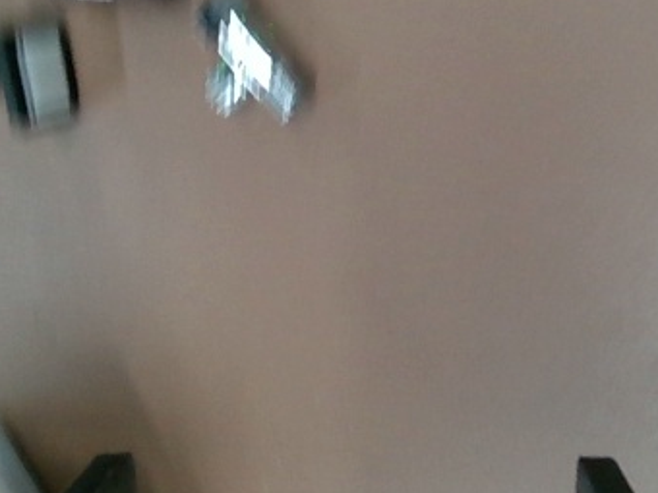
### Is the point at x=449, y=480 nearer than 60 centimetres to the camera or not? Reply YES or NO.
YES

### What depth does the camera see the point at x=529, y=329 at? Say it as you would aloud.
thirty-three centimetres

### Depth of the point at x=239, y=47 from the viewer? Say it as you would aloud.
thirty-two centimetres

### Check whether the distance from the camera to the point at x=432, y=269 is below 10 centimetres. Reply YES or NO.
NO

